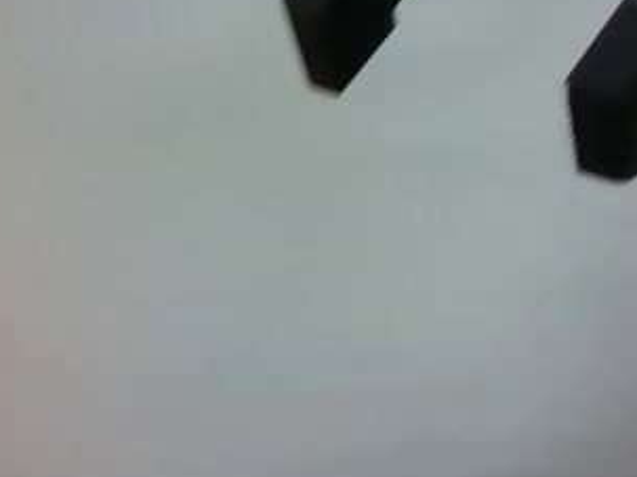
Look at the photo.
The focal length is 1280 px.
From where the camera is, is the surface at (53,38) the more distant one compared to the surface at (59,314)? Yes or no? yes
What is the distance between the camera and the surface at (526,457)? 31.2 centimeters
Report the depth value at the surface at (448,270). 34.0 centimeters
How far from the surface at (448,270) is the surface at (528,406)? 4.2 centimeters
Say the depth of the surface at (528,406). 31.8 centimeters
